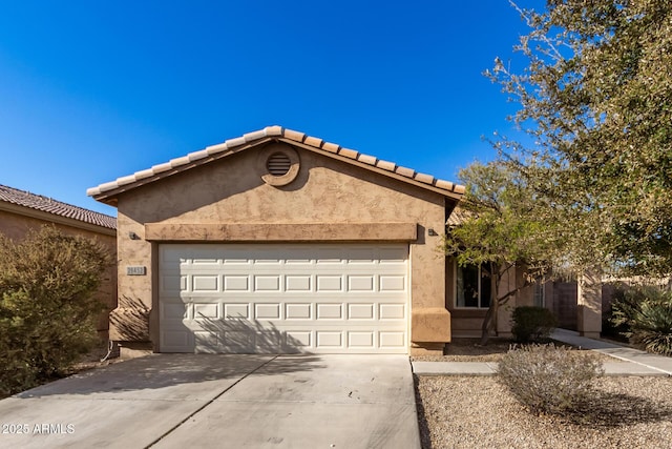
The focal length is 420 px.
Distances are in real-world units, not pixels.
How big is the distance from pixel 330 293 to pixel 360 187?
254 cm

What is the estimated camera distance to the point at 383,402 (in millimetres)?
6043

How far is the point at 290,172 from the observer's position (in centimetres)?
955

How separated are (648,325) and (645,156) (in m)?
8.38

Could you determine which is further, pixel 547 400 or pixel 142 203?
pixel 142 203

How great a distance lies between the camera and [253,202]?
9633 mm

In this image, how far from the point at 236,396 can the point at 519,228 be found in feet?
20.7

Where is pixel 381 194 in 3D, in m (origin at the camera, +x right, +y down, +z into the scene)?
(1.04, -0.69, 9.46)

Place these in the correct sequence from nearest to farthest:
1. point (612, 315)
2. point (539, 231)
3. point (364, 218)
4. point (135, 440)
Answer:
point (135, 440)
point (539, 231)
point (364, 218)
point (612, 315)

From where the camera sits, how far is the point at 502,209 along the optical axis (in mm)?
9195

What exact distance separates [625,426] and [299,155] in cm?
751

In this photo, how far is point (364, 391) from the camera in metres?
6.61

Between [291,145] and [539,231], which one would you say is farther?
[291,145]

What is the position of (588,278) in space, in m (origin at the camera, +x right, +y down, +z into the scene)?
(7.47, 1.58, 12.29)

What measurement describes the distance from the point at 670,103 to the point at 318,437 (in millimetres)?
5204

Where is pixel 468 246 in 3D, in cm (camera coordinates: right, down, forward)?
(303, 50, 948)

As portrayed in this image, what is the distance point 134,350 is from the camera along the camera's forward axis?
31.5 ft

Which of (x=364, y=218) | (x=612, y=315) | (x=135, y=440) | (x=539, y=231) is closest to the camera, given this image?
(x=135, y=440)

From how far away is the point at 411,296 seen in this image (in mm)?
9242

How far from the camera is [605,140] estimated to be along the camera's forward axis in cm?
498

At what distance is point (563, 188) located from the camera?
552 cm

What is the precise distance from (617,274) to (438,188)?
4.23m
